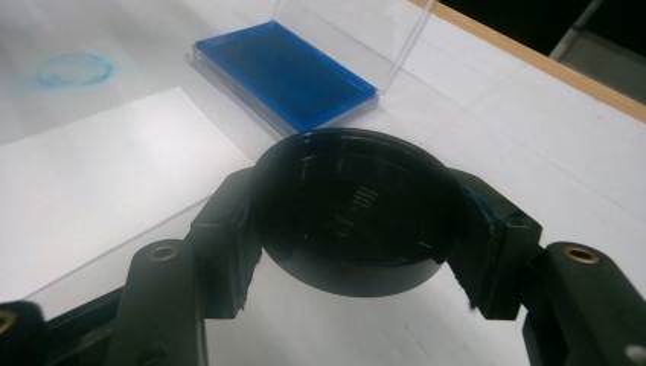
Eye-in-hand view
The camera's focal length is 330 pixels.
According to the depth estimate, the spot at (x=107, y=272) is 159 millimetres from the camera.
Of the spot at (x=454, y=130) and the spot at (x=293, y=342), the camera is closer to the spot at (x=293, y=342).
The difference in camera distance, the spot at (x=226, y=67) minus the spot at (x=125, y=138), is 43 millimetres.
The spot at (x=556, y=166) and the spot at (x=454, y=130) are 85 millimetres apart.
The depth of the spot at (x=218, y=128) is 233 millimetres.
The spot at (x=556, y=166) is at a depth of 264 millimetres.
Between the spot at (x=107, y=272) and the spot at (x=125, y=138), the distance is 94 millimetres.
